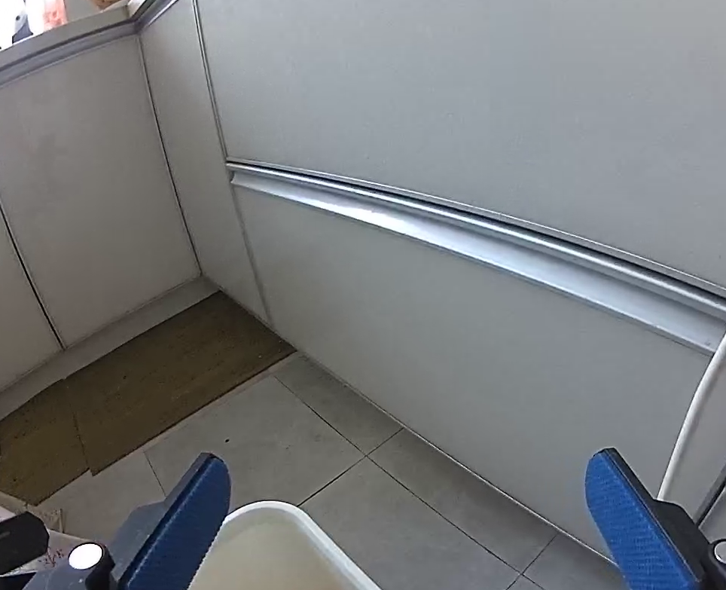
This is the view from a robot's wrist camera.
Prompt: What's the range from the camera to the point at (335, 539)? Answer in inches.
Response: About 22.0 in.

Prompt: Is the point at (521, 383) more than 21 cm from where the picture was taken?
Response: Yes.

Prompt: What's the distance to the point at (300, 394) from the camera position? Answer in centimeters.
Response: About 82.0 cm.

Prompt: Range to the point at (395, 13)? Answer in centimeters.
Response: About 31.1 cm.

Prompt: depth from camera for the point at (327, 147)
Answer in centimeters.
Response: About 46.1 cm.

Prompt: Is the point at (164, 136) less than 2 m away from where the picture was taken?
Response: Yes.

